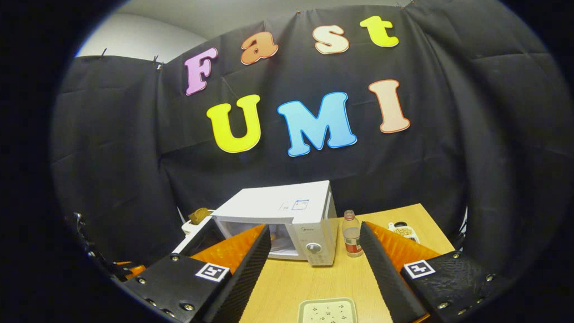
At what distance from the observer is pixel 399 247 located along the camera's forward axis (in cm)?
8.7

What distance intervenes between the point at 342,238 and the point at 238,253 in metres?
0.62

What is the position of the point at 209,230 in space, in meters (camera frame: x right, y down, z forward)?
(-0.268, 0.260, 0.515)

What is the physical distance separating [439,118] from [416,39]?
0.52m

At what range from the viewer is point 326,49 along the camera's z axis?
697mm

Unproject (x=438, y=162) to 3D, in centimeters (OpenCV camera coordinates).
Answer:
(73.1, 1.9, 64.0)

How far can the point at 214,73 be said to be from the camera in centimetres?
85.5

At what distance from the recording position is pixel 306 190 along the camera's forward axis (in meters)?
0.62

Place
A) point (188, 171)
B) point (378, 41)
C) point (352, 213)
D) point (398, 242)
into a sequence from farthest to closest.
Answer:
point (188, 171)
point (378, 41)
point (352, 213)
point (398, 242)

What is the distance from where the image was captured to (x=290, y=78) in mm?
767

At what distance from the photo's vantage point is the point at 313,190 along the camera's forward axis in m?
0.60

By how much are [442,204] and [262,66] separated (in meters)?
1.27

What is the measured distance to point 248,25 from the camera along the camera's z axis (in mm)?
774

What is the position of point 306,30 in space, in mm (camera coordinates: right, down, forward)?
(71, -786, 697)

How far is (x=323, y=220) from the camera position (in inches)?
17.25

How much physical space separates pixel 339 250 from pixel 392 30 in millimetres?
1219

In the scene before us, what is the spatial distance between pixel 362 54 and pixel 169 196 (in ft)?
4.94

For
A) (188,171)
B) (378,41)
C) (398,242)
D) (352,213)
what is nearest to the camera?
(398,242)

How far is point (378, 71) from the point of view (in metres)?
0.66

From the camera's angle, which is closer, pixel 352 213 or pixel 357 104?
pixel 352 213

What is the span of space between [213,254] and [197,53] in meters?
1.29

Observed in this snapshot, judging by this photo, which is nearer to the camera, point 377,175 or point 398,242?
point 398,242

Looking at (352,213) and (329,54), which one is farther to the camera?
(329,54)
